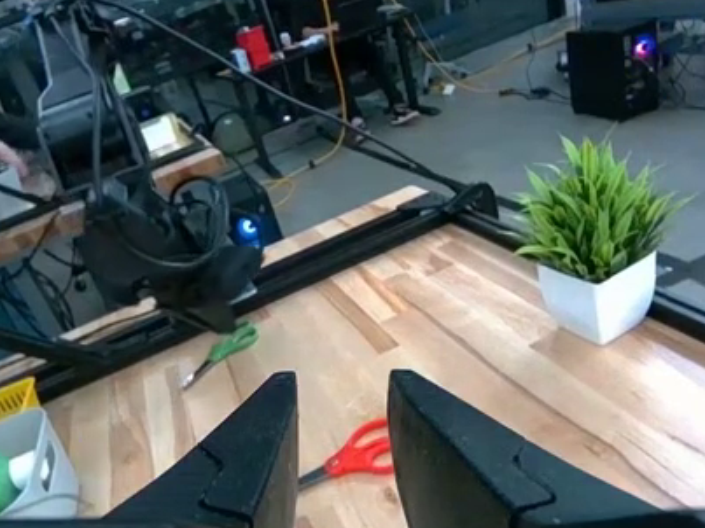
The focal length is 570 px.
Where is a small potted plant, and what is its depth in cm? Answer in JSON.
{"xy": [595, 207], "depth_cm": 43.4}
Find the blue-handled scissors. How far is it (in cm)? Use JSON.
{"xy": [226, 350], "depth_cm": 67.0}
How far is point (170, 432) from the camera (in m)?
0.574
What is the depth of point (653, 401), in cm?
42.6
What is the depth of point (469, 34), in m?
5.480
